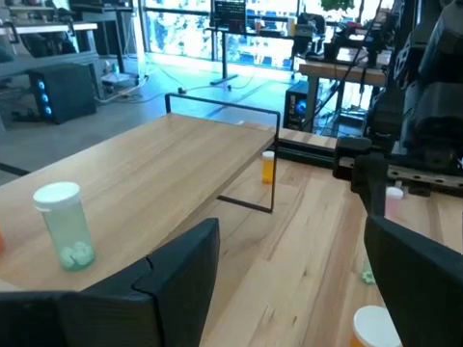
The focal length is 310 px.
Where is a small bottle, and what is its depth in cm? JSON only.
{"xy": [58, 196], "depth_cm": 21.1}
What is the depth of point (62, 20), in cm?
316.2
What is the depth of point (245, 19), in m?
3.948
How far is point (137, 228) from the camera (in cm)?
27.3
